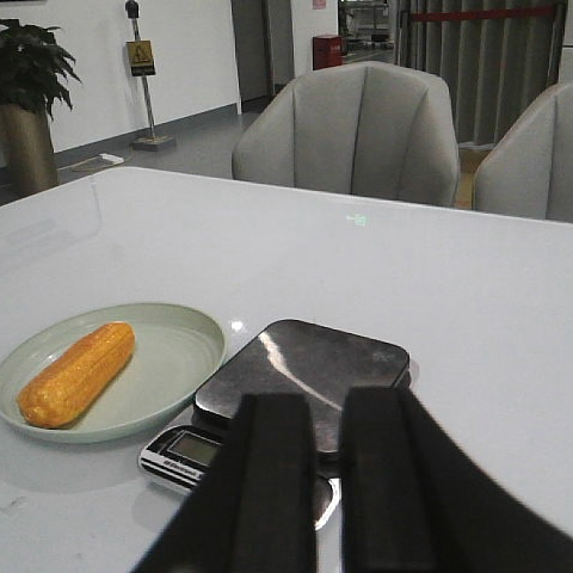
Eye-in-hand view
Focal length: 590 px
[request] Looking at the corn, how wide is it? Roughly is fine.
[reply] 0.05 m
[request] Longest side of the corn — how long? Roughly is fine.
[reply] 0.12 m
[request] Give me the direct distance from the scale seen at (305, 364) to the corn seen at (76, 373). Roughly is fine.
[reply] 0.18 m
